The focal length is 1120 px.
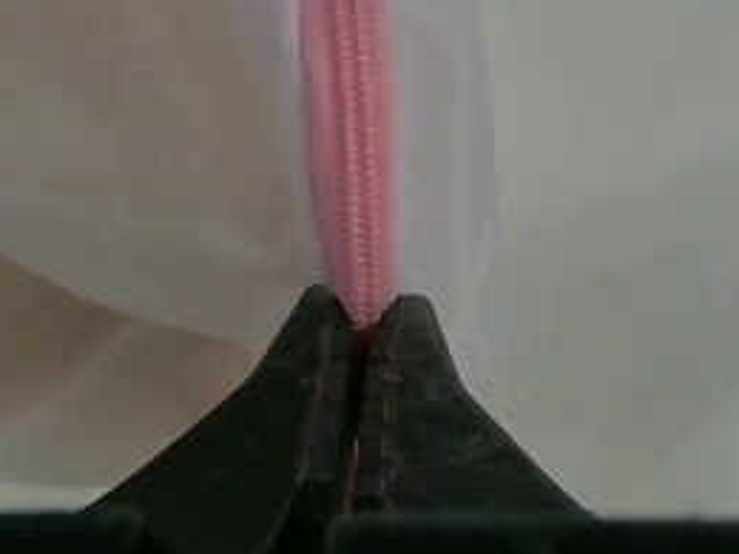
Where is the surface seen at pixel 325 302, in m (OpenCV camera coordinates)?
(-0.005, 0.003, 0.138)

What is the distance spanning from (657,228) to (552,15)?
8.6 cm

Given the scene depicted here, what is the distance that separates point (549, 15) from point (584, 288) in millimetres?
86

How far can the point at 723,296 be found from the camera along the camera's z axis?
392mm

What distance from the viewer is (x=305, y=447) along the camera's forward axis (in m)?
0.093

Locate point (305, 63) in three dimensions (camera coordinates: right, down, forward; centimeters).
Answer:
(-0.8, -2.6, 13.4)

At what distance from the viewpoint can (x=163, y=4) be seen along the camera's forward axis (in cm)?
20.5

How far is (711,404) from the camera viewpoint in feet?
1.302

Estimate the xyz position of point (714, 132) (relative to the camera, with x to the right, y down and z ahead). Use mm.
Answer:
(118, -50, 374)

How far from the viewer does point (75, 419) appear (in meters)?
0.245

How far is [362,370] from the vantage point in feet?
0.379

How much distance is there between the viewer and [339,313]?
0.131 m

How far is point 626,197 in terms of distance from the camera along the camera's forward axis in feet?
1.152

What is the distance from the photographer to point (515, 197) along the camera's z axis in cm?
32.1
